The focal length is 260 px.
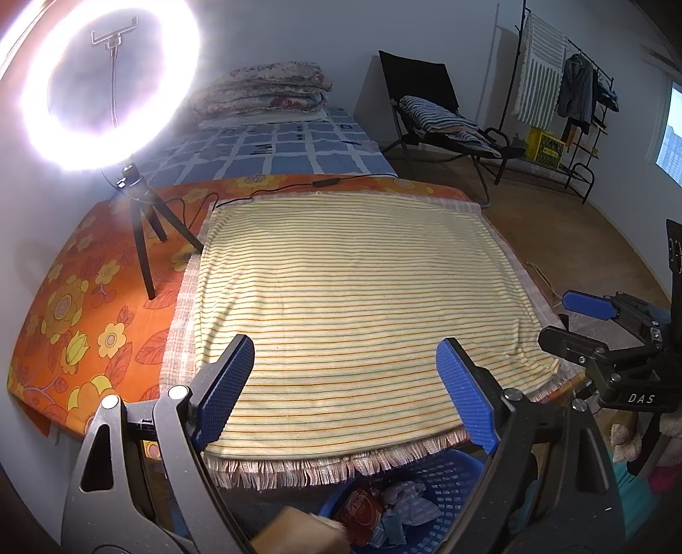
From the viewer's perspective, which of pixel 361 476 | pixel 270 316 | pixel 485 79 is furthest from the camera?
pixel 485 79

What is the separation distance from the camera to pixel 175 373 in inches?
10.28

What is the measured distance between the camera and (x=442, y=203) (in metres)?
0.605

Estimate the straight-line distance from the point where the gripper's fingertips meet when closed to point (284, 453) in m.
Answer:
0.189

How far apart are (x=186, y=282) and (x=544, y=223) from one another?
1.855 m

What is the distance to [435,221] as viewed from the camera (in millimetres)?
540

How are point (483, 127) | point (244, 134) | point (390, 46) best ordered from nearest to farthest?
point (244, 134), point (390, 46), point (483, 127)

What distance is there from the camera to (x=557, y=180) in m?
2.079

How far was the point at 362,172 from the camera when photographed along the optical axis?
2.475ft

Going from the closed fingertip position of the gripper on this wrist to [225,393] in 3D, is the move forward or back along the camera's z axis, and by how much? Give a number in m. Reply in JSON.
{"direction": "back", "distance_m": 0.049}

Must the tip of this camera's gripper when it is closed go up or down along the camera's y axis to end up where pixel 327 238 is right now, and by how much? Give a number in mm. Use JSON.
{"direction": "up", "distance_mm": 89}

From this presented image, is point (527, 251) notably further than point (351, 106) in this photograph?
No

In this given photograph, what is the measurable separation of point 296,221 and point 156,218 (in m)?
0.267

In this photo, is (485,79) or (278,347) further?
(485,79)

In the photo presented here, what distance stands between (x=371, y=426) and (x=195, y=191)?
64.7 cm

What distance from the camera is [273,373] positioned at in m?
0.283

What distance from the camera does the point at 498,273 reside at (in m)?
0.447

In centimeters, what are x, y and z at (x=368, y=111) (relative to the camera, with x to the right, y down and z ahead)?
(18.7, -114.8, 164.2)

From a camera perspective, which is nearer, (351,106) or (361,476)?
(361,476)

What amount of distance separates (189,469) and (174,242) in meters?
0.504

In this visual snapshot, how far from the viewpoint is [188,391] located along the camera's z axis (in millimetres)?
69

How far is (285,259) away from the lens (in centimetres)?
41.0

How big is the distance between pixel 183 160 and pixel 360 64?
1.347 meters

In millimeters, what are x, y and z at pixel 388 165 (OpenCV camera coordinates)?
(152, -349, 816)

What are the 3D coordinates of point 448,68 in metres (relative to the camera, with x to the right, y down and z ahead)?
(0.790, -1.505, 1.409)

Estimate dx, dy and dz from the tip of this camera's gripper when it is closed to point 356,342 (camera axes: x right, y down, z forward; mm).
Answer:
(18, 56, 192)

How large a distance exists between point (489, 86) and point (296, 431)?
2432 mm
